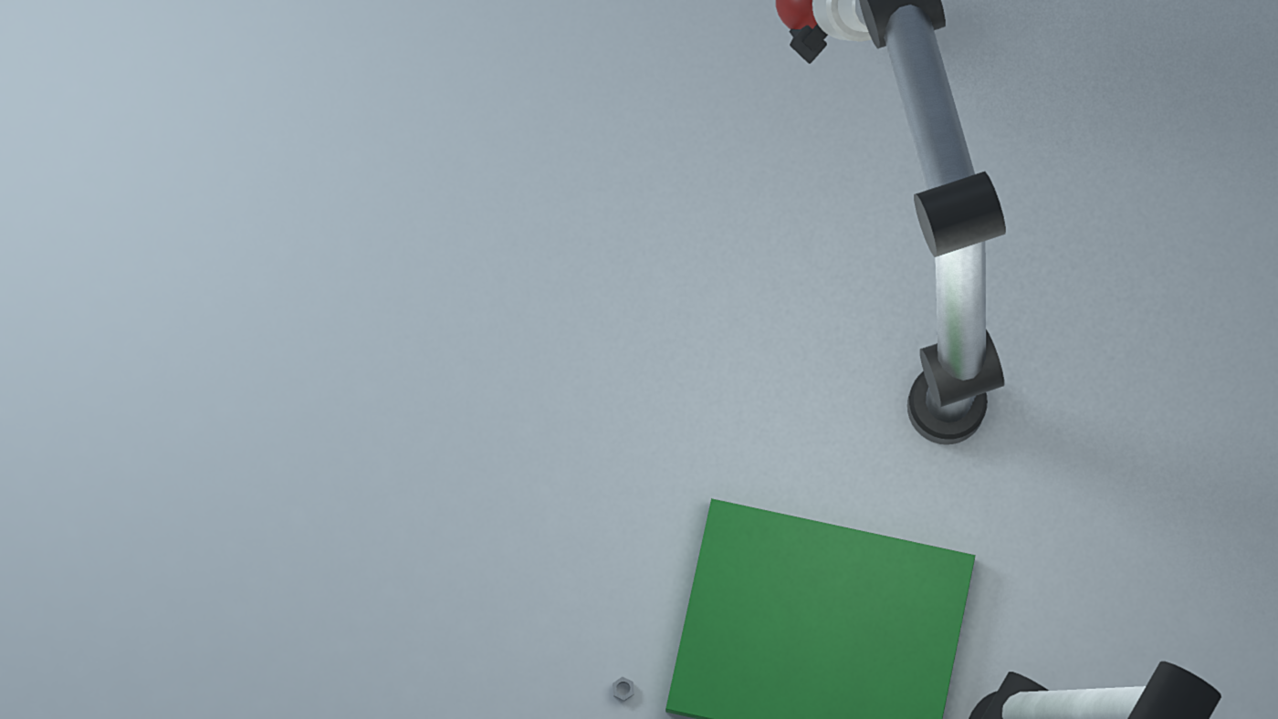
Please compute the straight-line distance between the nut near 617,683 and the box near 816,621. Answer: 0.19 meters.
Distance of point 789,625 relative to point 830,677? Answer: 0.06 meters.
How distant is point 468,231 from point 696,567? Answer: 0.39 meters.
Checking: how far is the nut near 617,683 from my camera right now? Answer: 3.54 meters.
